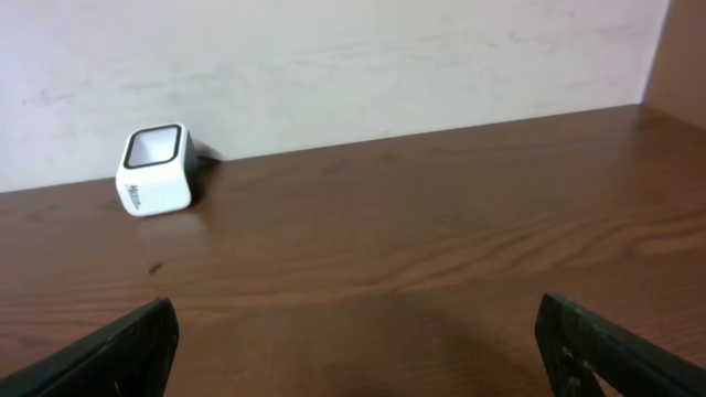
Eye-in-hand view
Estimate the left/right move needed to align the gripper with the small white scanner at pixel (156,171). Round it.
Left by 0.25 m
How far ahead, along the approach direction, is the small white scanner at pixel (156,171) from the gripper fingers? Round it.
0.36 m
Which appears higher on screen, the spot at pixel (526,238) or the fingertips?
The spot at pixel (526,238)
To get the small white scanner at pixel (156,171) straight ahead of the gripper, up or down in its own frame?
Down
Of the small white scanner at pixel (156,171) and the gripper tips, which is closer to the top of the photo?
The small white scanner at pixel (156,171)
